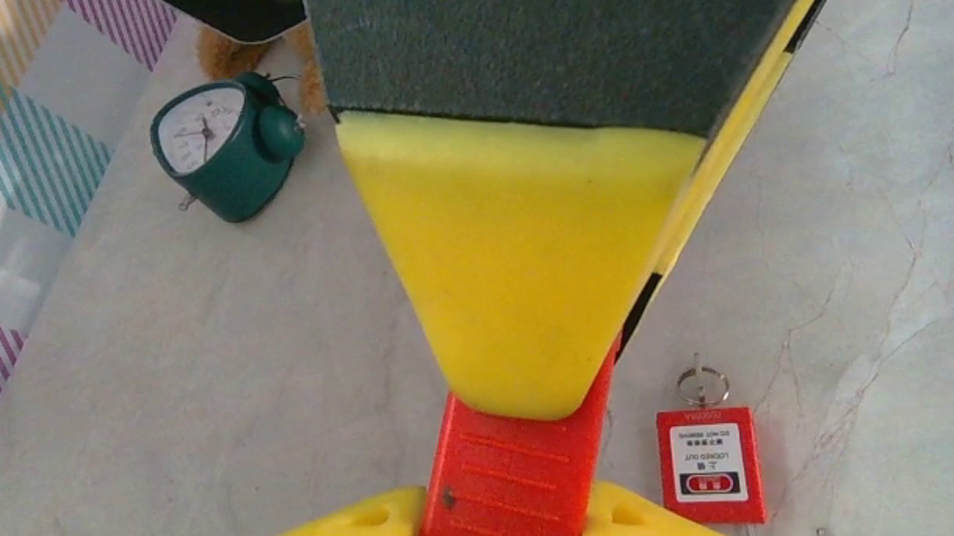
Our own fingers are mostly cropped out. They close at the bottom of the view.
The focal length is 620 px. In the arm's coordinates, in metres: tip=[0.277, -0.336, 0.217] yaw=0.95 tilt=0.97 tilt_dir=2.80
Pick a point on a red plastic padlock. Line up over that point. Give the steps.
Red plastic padlock: pixel (502, 535)
Spot straight below the gripper: (497, 526)
Error right in the picture: about 0.009 m
Error up in the picture: about -0.004 m
Picture right, in the arm's axes = (cos(yaw), sin(yaw)) = (cos(0.95), sin(0.95)) = (0.582, 0.813)
Picture up, in the arm's axes = (-sin(yaw), cos(yaw)) = (-0.813, 0.582)
Move = error right * picture right + error up * picture up = 0.009 * (0.582, 0.813) + (-0.004) * (-0.813, 0.582) = (0.008, 0.005) m
Goal = tip + move = (0.277, -0.336) + (0.008, 0.005) = (0.285, -0.331) m
Length of the move = sqrt(0.008^2 + 0.005^2) = 0.009 m
Lined up to begin with (within 0.02 m)? 0.009 < 0.02, so yes
